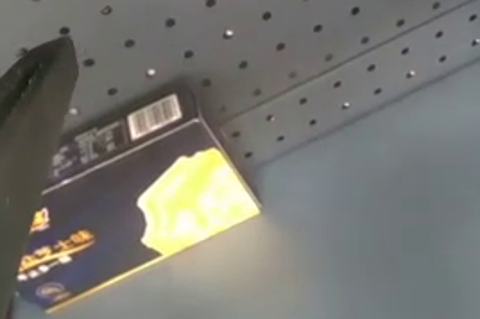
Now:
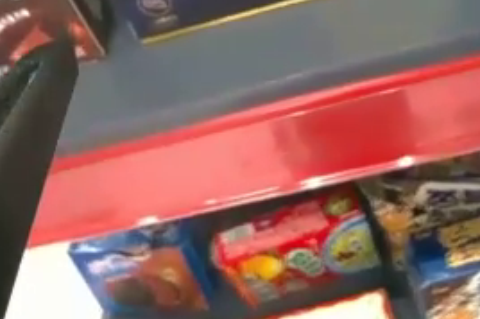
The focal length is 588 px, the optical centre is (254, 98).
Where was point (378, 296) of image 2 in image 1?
out of view
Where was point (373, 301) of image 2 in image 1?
out of view
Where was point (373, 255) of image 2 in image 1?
out of view
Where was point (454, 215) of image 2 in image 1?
out of view
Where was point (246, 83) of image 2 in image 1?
out of view
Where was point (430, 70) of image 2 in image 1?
out of view
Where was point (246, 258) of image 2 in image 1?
out of view
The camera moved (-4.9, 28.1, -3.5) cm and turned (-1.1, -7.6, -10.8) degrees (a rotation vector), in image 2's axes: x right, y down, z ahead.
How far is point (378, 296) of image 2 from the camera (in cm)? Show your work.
Same point in image 1: out of view, so can't triangulate
Depth by eye ≈ 55.4 cm
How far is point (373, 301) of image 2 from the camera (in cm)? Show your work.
Same point in image 1: out of view, so can't triangulate
Depth by eye ≈ 55.3 cm
